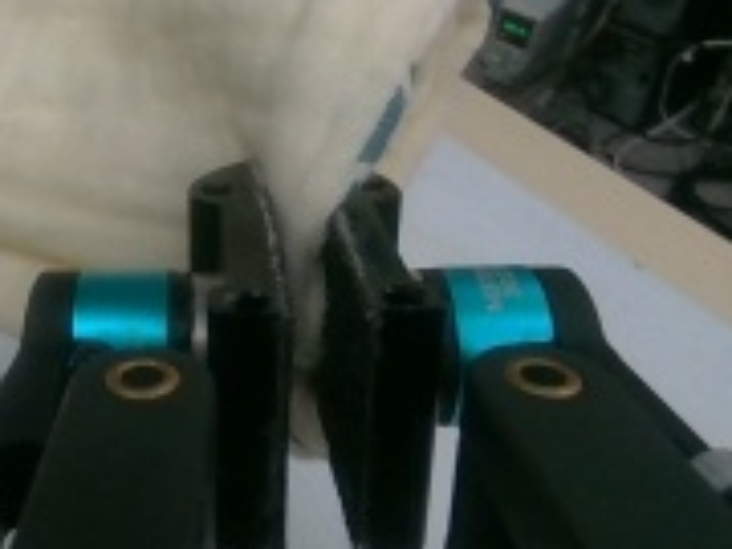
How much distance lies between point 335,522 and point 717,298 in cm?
20.5

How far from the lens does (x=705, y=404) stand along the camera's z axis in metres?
0.350

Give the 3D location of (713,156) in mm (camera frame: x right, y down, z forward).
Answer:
(588, -209, 1657)

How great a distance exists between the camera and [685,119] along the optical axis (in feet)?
5.564

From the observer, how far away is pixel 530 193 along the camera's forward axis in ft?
1.394

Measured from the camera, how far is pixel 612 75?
1649 mm

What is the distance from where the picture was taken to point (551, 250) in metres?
0.398

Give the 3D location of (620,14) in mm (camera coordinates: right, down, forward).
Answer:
(424, -447, 1585)

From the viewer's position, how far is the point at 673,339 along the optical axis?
1.218ft

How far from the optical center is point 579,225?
41.4 cm

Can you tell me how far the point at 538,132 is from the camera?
0.494 meters

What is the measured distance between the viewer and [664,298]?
0.388 meters

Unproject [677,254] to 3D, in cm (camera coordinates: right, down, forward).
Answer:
(13.4, -1.0, 42.5)
